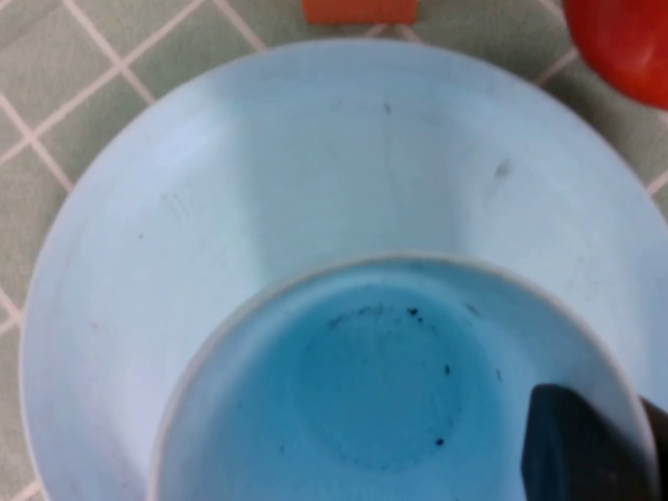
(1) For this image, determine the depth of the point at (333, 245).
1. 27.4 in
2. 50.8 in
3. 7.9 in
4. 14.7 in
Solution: 3
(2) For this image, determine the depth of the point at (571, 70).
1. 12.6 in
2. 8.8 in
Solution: 2
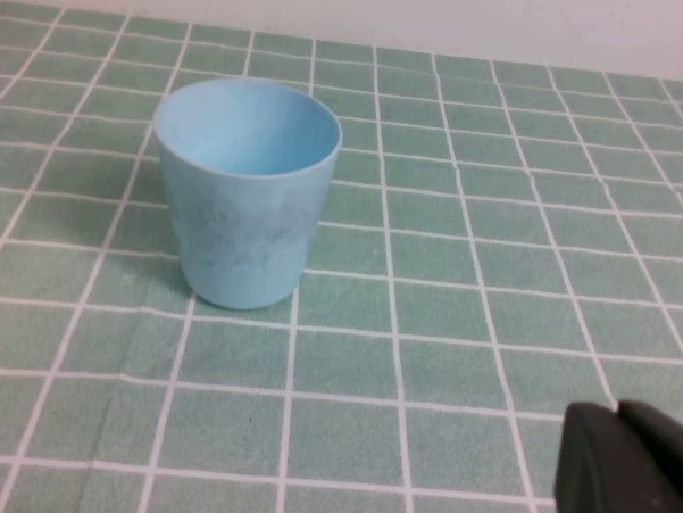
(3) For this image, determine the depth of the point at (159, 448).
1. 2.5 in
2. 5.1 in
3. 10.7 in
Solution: 3
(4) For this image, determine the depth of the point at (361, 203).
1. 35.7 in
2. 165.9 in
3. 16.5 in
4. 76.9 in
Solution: 3
